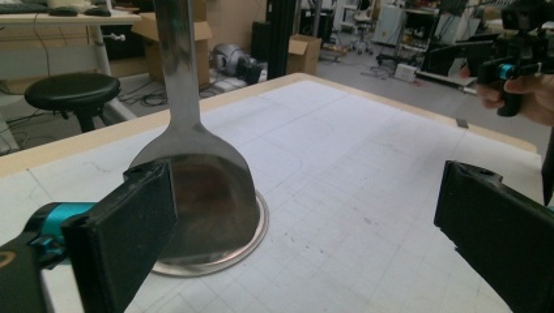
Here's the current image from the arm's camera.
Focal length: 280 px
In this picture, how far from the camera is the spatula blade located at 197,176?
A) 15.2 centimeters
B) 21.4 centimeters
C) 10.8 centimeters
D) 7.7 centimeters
B

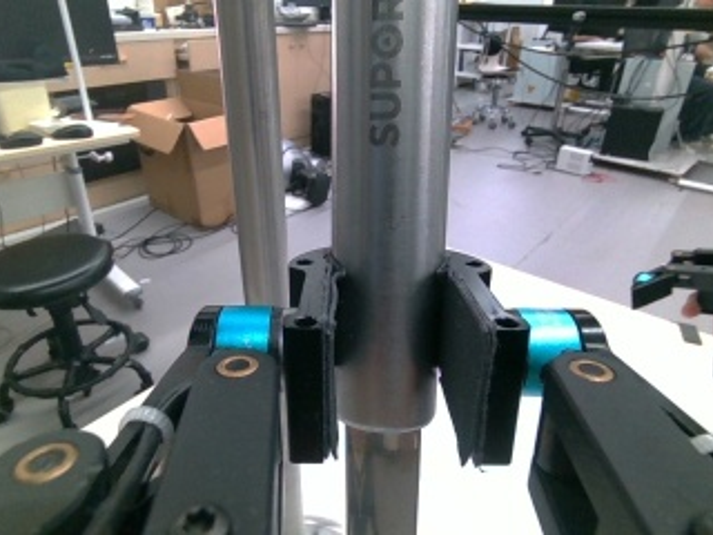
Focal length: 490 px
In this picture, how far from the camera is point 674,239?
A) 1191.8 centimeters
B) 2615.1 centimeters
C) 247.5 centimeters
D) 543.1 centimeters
C

